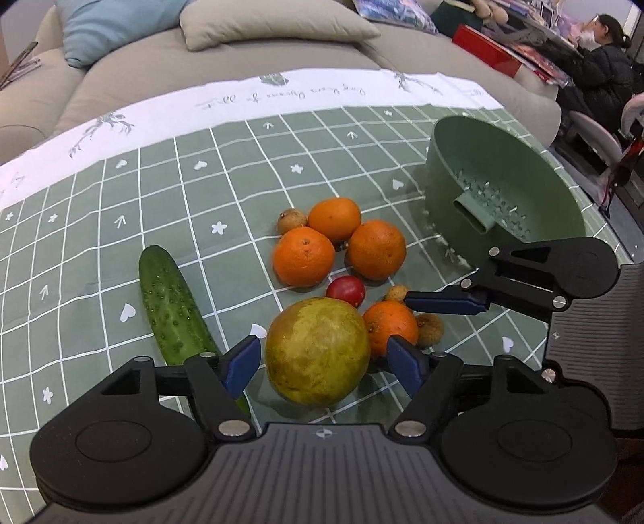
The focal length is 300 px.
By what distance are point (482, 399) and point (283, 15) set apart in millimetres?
724

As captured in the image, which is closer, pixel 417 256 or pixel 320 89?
pixel 417 256

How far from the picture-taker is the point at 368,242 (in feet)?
0.723

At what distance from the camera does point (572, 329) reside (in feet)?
0.341

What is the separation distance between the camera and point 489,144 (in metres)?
0.301

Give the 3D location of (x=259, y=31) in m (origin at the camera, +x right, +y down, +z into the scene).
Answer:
(-0.135, -0.503, 0.480)

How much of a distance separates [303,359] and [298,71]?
0.505 meters

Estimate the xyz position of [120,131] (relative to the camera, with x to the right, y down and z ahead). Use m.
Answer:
(-0.284, -0.193, 0.318)

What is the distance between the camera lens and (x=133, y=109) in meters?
0.350

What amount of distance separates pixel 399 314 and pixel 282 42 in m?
0.640

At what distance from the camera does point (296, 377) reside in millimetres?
149

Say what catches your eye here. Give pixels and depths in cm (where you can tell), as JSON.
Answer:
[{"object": "person", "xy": [608, 61]}, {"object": "small red fruit", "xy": [346, 290], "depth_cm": 21.5}, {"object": "green colander bowl", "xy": [535, 161], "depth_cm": 28.2}, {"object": "cucumber", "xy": [173, 306], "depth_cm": 17.4}, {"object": "beige sofa", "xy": [242, 61], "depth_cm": 45.6}, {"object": "green checked tablecloth", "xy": [121, 250], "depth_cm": 22.5}]

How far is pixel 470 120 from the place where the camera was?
281mm

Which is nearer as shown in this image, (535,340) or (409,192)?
(535,340)

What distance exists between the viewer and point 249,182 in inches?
11.23

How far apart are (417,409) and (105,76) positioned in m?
0.771

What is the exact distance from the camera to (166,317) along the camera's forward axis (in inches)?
6.67

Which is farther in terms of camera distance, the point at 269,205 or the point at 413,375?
the point at 269,205
